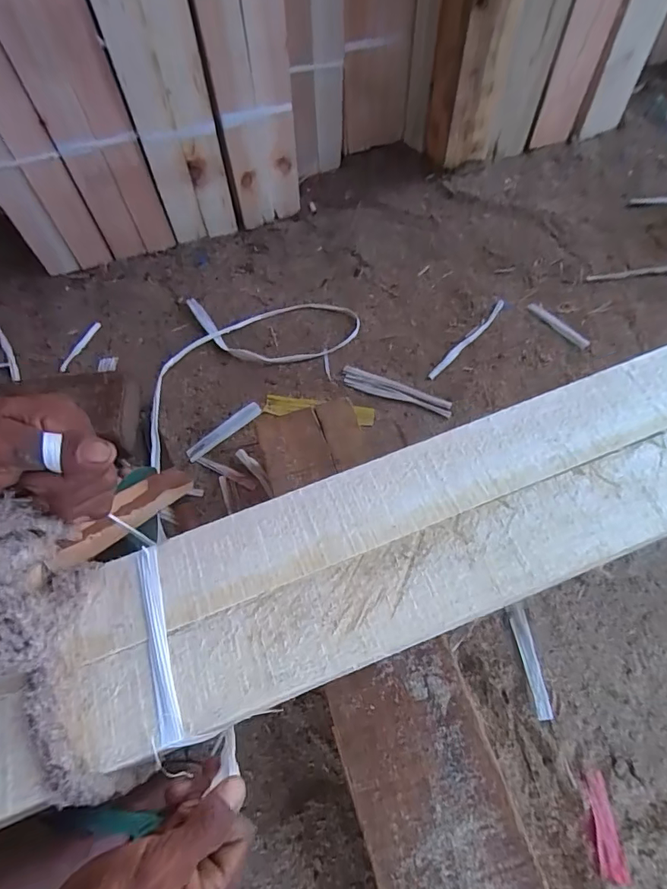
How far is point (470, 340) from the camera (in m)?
0.712
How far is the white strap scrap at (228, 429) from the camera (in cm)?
68.4
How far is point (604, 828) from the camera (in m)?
0.399
